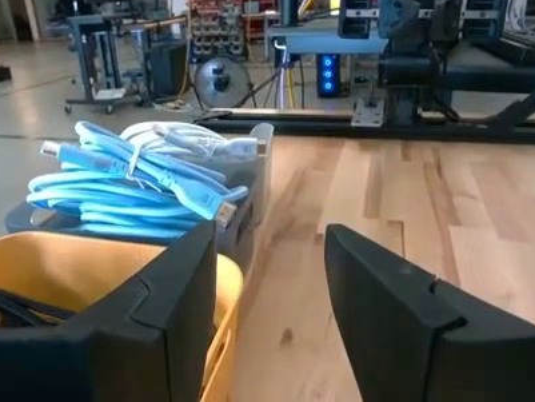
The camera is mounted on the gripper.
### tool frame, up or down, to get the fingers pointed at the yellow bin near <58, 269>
Down

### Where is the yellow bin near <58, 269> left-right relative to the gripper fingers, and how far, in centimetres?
Left 14.7 cm

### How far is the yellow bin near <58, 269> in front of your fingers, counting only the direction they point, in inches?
7.6 in

